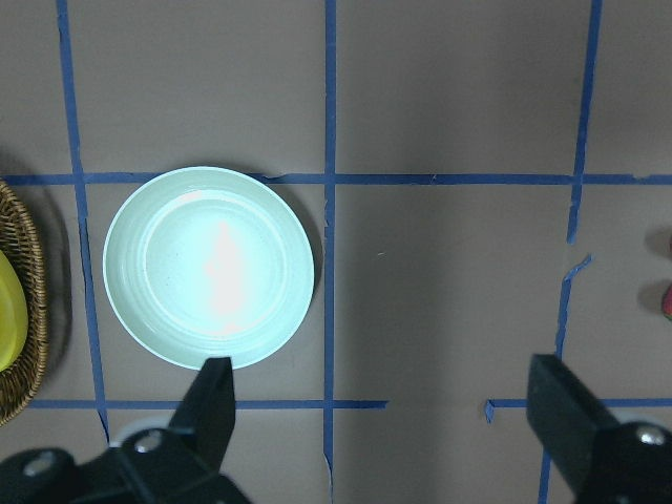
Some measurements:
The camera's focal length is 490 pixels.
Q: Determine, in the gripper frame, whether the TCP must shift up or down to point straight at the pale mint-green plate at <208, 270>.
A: Down
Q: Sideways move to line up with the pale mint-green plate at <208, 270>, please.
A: Left: 14.9 cm
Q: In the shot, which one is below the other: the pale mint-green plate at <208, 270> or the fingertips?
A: The fingertips
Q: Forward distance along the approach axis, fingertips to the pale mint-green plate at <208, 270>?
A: 30.8 cm
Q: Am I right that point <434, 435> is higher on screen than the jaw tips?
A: No
